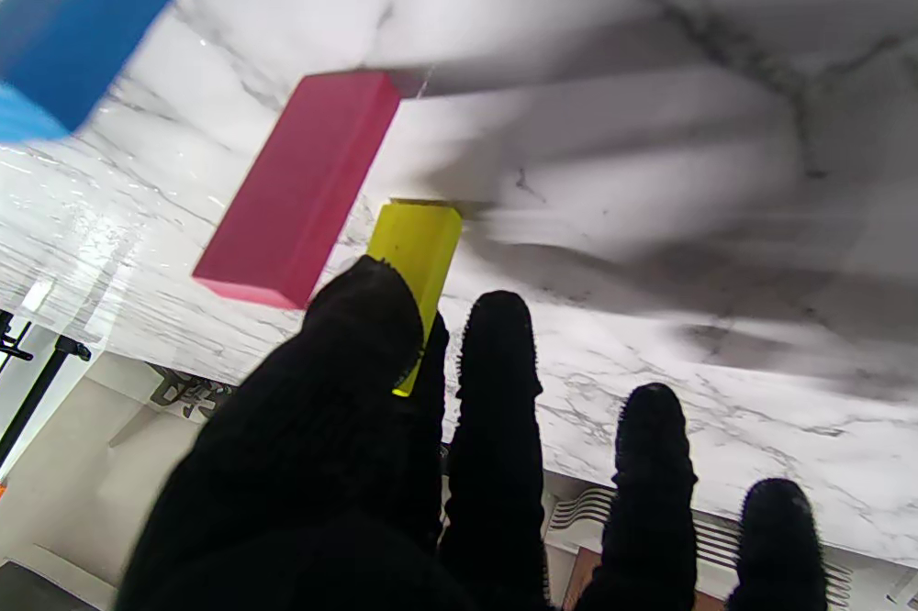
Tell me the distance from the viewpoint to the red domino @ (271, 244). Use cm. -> 7.5cm
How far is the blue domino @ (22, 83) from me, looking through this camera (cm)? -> 4.2cm
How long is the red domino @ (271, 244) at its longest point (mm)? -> 44mm
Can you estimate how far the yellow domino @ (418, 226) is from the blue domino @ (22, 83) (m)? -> 0.074m
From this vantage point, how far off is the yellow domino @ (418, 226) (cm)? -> 11.2cm
